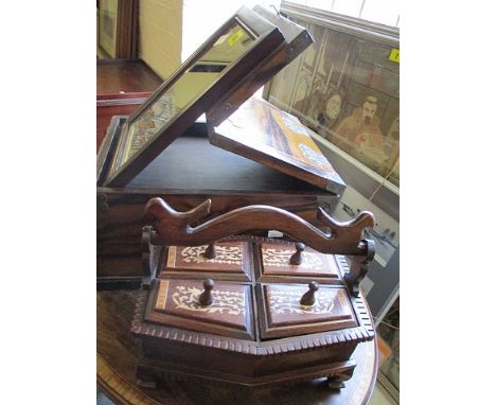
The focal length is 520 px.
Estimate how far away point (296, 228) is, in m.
0.627
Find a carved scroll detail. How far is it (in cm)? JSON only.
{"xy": [255, 219], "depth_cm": 61.5}
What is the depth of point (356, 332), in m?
0.633
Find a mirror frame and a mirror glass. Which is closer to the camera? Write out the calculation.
Mirror frame: at (198, 102), depth: about 69.1 cm
Mirror glass: at (187, 88), depth: about 81.0 cm
Compare the depths: 69.1 < 81.0
Closer: mirror frame
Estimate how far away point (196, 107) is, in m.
0.692
